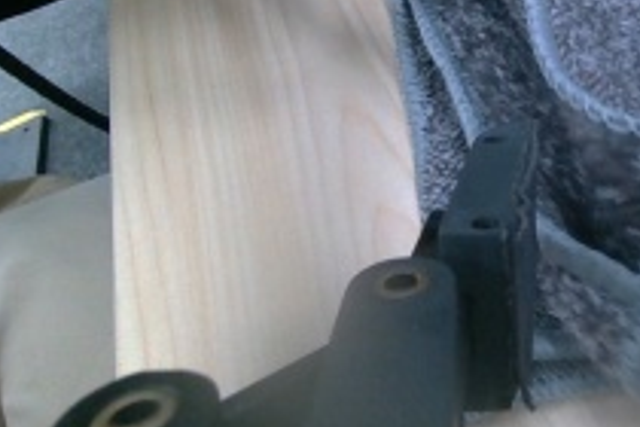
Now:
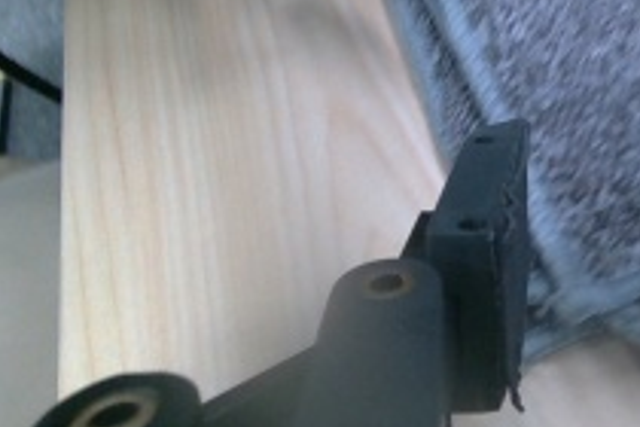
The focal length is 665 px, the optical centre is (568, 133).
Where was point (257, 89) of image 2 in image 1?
[281, 94]
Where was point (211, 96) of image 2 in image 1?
[240, 101]
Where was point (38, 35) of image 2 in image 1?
[72, 73]
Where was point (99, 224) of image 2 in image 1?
[144, 215]
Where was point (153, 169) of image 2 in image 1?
[191, 166]
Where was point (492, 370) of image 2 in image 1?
on the gripper
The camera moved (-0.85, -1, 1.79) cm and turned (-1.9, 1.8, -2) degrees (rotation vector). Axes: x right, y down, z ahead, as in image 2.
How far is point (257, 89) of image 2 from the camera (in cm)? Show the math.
Same point in image 1: (281, 94)
Lens distortion: small
With the camera's turn undone = (281, 94) rotated by (1.9, -1.8, 2) degrees = (257, 61)
Shift in y = 61 - 89 = -28 px
Pixels from centre = 61 - 133 = -72 px
Depth = (focal length * move down - pixels from centre * move ahead) / shift = (665 * (-1) - (-72) * 1.79) / (-28) = (-665 - (-128.88)) / (-28) = -536.12 / (-28) = 19.1 cm
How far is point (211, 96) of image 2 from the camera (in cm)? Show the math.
Same point in image 1: (240, 101)
Lens distortion: small
With the camera's turn undone = (240, 101) rotated by (1.9, -1.8, 2) degrees = (215, 66)
Shift in y = 66 - 96 = -30 px
Pixels from centre = 66 - 133 = -67 px
Depth = (focal length * move down - pixels from centre * move ahead) / shift = (665 * (-1) - (-67) * 1.79) / (-30) = (-665 - (-119.93)) / (-30) = -545.07 / (-30) = 18.2 cm
